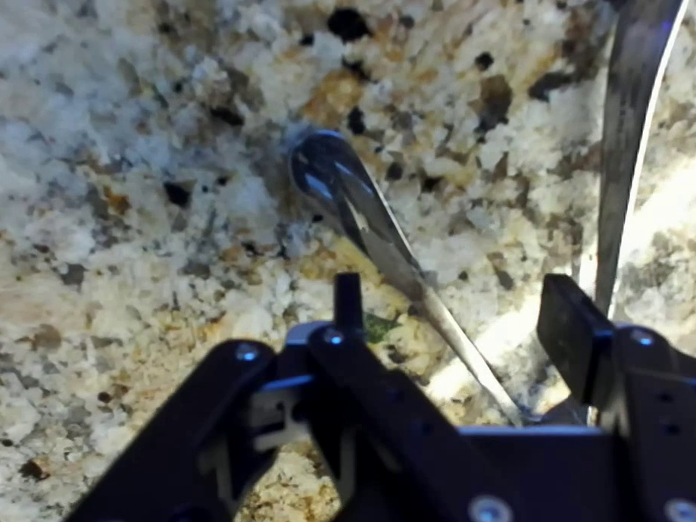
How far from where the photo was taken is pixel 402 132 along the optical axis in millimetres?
167

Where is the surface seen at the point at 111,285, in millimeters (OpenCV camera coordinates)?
(-77, 8, 182)

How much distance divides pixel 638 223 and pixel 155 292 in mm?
162

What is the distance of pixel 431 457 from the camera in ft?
0.26

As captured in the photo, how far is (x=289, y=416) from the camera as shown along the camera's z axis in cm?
11.7

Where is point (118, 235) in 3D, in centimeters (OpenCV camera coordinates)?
(-7.2, -0.8, 17.5)

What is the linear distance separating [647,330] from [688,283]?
3.50 inches

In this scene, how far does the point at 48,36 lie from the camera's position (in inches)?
5.90

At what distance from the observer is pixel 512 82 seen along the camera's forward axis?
16.3 centimetres

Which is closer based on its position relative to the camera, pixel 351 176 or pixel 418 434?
pixel 418 434

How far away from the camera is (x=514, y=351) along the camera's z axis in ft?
0.67

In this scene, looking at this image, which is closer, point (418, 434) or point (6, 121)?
point (418, 434)

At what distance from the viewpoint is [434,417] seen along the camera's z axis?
0.09 meters

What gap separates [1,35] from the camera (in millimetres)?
149

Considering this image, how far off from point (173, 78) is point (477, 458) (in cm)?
13.0

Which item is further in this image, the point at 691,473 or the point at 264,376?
the point at 264,376

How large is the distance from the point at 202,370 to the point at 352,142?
8.6 cm

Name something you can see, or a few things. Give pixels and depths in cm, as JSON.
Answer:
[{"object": "fork", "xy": [394, 257], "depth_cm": 18.3}]
